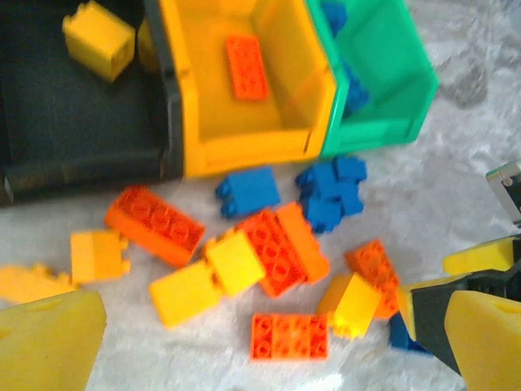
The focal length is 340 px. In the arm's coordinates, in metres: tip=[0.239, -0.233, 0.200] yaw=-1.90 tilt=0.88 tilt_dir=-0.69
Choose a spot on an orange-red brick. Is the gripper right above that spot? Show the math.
Orange-red brick: at (289, 336)
Spot straight below the gripper: (184, 310)
Error right in the image ≈ 0.082 m
Error up in the image ≈ -0.018 m
Image right, in the arm's axes = (cos(yaw), sin(yaw)) = (cos(-1.90), sin(-1.90)) = (-0.323, -0.946)
Image up, in the arm's axes = (-sin(yaw), cos(yaw)) = (0.946, -0.323)
Move = error right * image right + error up * image up = 0.082 * (-0.323, -0.946) + (-0.018) * (0.946, -0.323) = (-0.044, -0.072) m
Goal = tip + move = (0.239, -0.233) + (-0.044, -0.072) = (0.195, -0.305) m
Length of the move = sqrt((-0.044)^2 + (-0.072)^2) = 0.084 m
Lined up (within 0.02 m)? 0.084 >= 0.02, so no
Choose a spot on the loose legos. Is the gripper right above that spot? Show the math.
Loose legos: at (274, 260)
Spot straight below the gripper: (184, 310)
Error right in the image ≈ 0.070 m
Error up in the image ≈ 0.038 m
Image right, in the arm's axes = (cos(yaw), sin(yaw)) = (cos(-1.90), sin(-1.90)) = (-0.323, -0.946)
Image up, in the arm's axes = (-sin(yaw), cos(yaw)) = (0.946, -0.323)
Move = error right * image right + error up * image up = 0.070 * (-0.323, -0.946) + 0.038 * (0.946, -0.323) = (0.013, -0.078) m
Goal = tip + move = (0.239, -0.233) + (0.013, -0.078) = (0.252, -0.311) m
Length of the move = sqrt(0.013^2 + (-0.078)^2) = 0.079 m
Lined up (within 0.02 m)? 0.079 >= 0.02, so no
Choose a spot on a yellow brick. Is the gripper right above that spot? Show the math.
Yellow brick: at (353, 303)
Spot straight below the gripper: (184, 310)
Error right in the image ≈ 0.133 m
Error up in the image ≈ 0.004 m
Image right, in the arm's axes = (cos(yaw), sin(yaw)) = (cos(-1.90), sin(-1.90)) = (-0.323, -0.946)
Image up, in the arm's axes = (-sin(yaw), cos(yaw)) = (0.946, -0.323)
Move = error right * image right + error up * image up = 0.133 * (-0.323, -0.946) + 0.004 * (0.946, -0.323) = (-0.039, -0.127) m
Goal = tip + move = (0.239, -0.233) + (-0.039, -0.127) = (0.200, -0.360) m
Length of the move = sqrt((-0.039)^2 + (-0.127)^2) = 0.133 m
Lined up (within 0.02 m)? 0.133 >= 0.02, so no
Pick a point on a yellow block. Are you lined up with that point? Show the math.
Yellow block: at (98, 38)
Spot straight below the gripper: (184, 310)
Error right in the image ≈ -0.081 m
Error up in the image ≈ 0.189 m
Image right, in the arm's axes = (cos(yaw), sin(yaw)) = (cos(-1.90), sin(-1.90)) = (-0.323, -0.946)
Image up, in the arm's axes = (-sin(yaw), cos(yaw)) = (0.946, -0.323)
Move = error right * image right + error up * image up = -0.081 * (-0.323, -0.946) + 0.189 * (0.946, -0.323) = (0.205, 0.016) m
Goal = tip + move = (0.239, -0.233) + (0.205, 0.016) = (0.444, -0.217) m
Length of the move = sqrt(0.205^2 + 0.016^2) = 0.206 m
Lined up (within 0.02 m)? 0.206 >= 0.02, so no
